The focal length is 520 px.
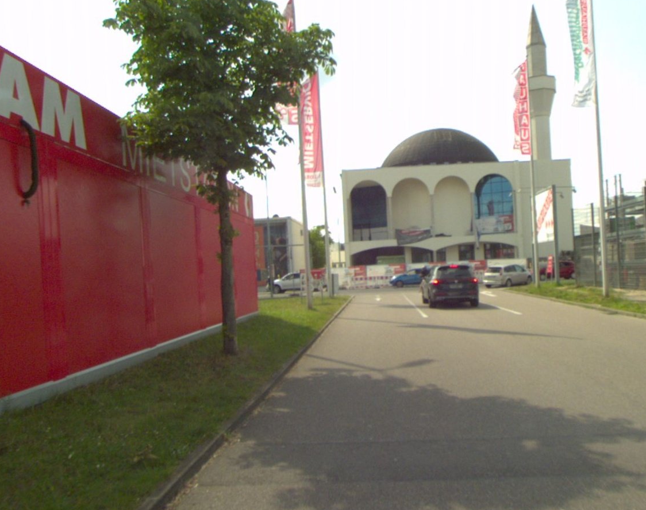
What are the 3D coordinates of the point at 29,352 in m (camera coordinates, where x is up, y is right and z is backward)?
(-1.01, -2.98, -5.74)

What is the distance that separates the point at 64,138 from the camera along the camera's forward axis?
6650 mm

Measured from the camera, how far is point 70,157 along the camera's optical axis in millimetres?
6733

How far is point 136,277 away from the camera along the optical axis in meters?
8.23

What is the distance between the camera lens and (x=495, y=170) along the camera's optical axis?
5157 cm

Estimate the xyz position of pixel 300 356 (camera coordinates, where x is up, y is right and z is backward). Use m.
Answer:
(-1.94, -0.34, -9.95)

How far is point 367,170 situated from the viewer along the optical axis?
5314 centimetres

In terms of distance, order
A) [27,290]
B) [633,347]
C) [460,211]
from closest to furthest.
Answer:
[27,290]
[633,347]
[460,211]

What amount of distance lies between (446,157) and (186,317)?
4795cm

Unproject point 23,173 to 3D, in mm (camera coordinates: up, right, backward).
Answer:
(835, -3050, -5840)

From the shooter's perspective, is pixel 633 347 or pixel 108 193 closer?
pixel 108 193

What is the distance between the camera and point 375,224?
57.8 m

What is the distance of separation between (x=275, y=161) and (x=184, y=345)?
3.87 m

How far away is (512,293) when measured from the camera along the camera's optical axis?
80.9ft

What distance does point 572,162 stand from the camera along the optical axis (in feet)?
167

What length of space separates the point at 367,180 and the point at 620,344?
47235 millimetres

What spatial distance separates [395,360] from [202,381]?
10.8ft

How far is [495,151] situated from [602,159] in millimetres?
41054

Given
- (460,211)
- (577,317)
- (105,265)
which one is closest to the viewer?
(105,265)

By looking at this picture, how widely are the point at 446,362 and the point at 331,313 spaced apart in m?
10.1

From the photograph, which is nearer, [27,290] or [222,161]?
[27,290]

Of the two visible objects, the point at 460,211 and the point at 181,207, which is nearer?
the point at 181,207

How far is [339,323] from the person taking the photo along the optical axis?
16.3 m
